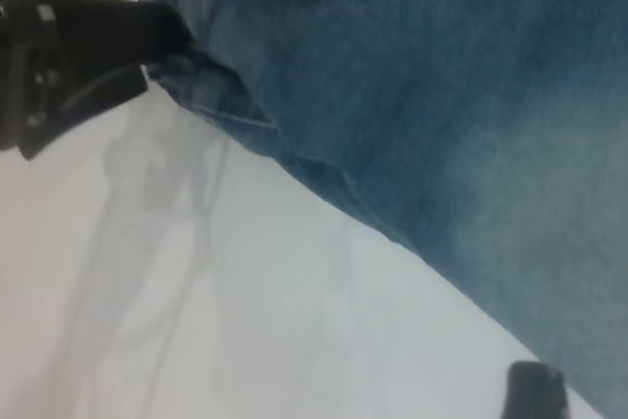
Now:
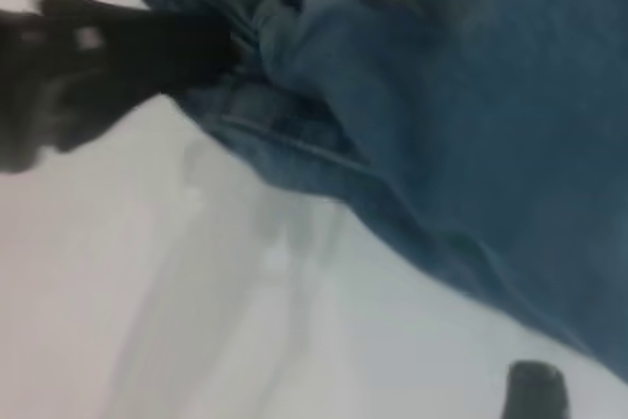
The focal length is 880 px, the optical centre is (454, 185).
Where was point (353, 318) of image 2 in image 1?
[280, 264]
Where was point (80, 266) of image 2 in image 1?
[56, 229]
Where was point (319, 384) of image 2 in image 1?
[252, 325]
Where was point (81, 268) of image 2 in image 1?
[57, 232]
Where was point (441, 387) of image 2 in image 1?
[350, 321]
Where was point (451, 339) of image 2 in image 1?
[359, 279]
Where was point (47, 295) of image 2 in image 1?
[28, 257]
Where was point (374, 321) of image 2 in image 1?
[298, 266]
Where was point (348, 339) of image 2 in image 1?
[276, 284]
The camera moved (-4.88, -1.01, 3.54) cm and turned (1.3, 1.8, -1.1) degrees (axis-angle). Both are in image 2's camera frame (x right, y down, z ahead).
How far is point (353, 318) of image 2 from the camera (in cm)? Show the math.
Same point in image 1: (280, 264)
Lens distortion: small
With the camera's turn undone = (280, 264) rotated by (-1.3, -1.8, 1.1) degrees = (249, 281)
Shift in x = 249 − 353 = -104 px
Pixels from centre = 249 − 454 = -205 px
Depth = (focal length × move right − pixels from centre × move ahead) / shift = (880 × (-4.88) − (-205) × 3.54) / (-104) = (-4294.4 − (-725.7)) / (-104) = -3568.7 / (-104) = 34.3 cm
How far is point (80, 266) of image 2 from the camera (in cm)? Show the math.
Same point in image 1: (56, 229)
Lens distortion: small
With the camera's turn undone = (56, 229) rotated by (-1.3, -1.8, 1.1) degrees = (21, 242)
Shift in x = 21 − 80 = -59 px
Pixels from centre = 21 − 454 = -433 px
Depth = (focal length × move right − pixels from centre × move ahead) / shift = (880 × (-4.88) − (-433) × 3.54) / (-59) = (-4294.4 − (-1532.82)) / (-59) = -2761.58 / (-59) = 46.8 cm
